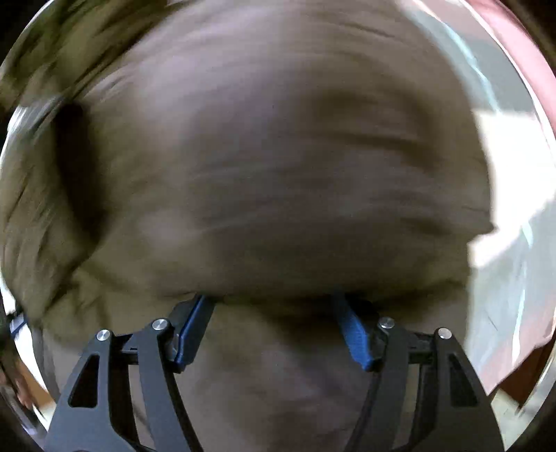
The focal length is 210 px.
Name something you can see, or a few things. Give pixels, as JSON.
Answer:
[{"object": "jacket", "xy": [271, 156]}]

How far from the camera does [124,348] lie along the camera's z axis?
5.3cm

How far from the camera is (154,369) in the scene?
4.5 centimetres

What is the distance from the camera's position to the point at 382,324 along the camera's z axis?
0.221 feet

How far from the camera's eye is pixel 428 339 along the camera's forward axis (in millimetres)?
56

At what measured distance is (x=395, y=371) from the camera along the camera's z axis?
0.141ft

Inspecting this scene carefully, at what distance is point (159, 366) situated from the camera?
0.150ft

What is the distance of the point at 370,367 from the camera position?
0.054 meters

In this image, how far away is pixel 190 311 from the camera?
8.8 cm
